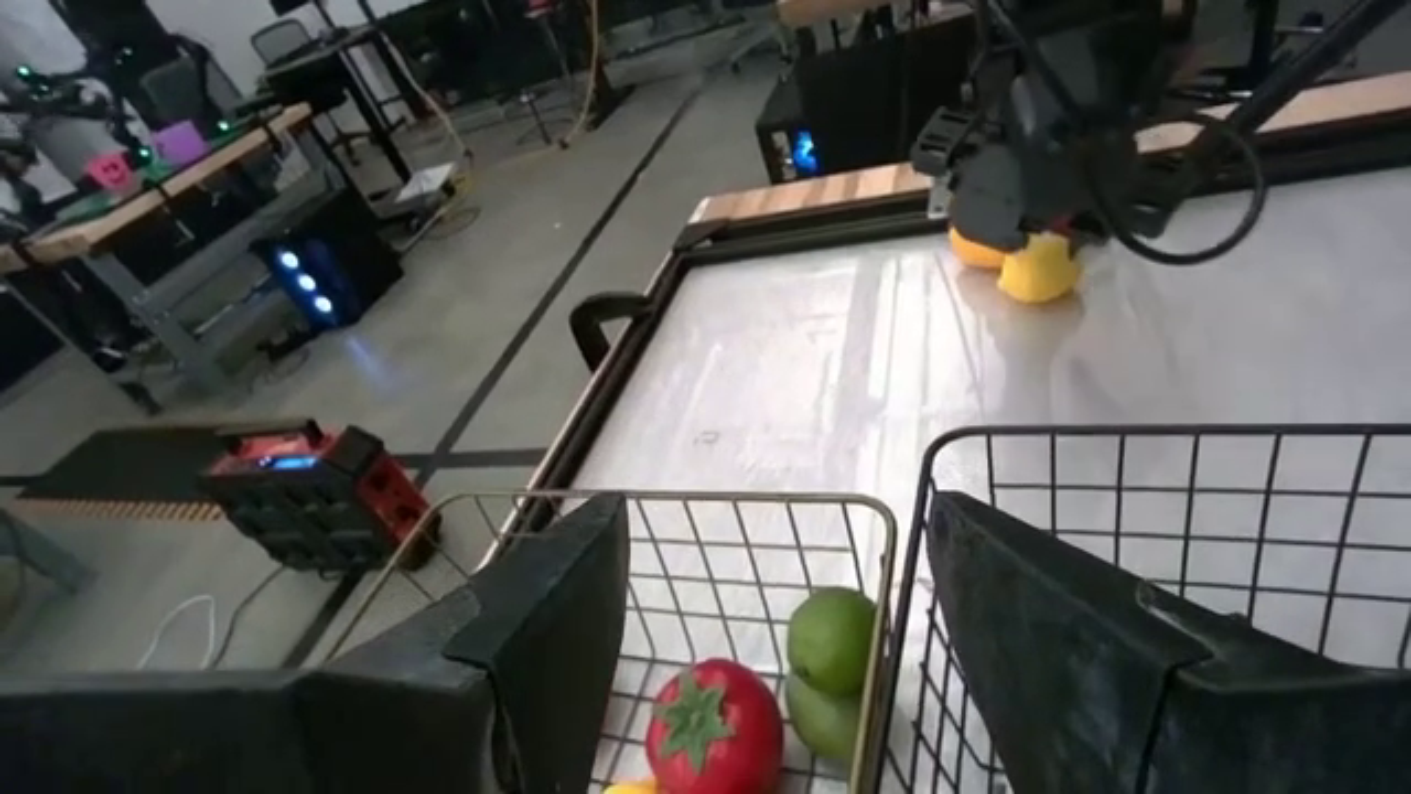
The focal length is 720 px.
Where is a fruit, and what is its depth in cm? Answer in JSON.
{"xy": [830, 620], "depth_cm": 34.7}
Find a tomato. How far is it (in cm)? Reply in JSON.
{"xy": [717, 724], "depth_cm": 33.2}
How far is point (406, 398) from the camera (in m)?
2.69
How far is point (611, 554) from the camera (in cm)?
9.0
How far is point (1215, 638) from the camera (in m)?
0.06
